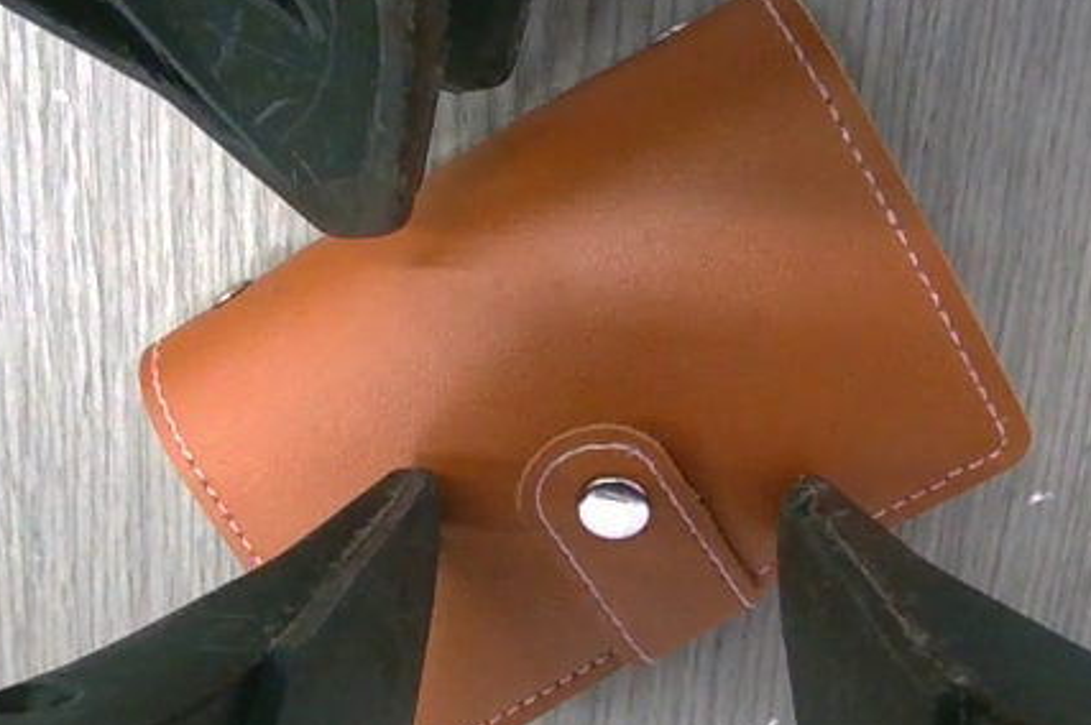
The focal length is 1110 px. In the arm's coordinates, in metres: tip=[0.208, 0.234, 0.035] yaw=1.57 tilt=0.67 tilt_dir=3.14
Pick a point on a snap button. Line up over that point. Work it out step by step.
Snap button: pixel (609, 504)
Where the gripper would land: (600, 499)
Gap right in the picture ≈ 0.001 m
Gap up in the picture ≈ 0.002 m
Picture right, in the arm's axes = (cos(yaw), sin(yaw)) = (cos(1.57), sin(1.57)) = (0.001, 1.000)
Picture up, in the arm's axes = (-sin(yaw), cos(yaw)) = (-1.000, 0.001)
Move = gap right * picture right + gap up * picture up = 0.001 * (0.001, 1.000) + 0.002 * (-1.000, 0.001) = (-0.002, 0.001) m
Goal = tip + move = (0.208, 0.234) + (-0.002, 0.001) = (0.206, 0.235) m
Length of the move = sqrt((-0.002)^2 + 0.001^2) = 0.002 m
Lined up before the move (within 0.02 m)? 0.002 < 0.02, so yes
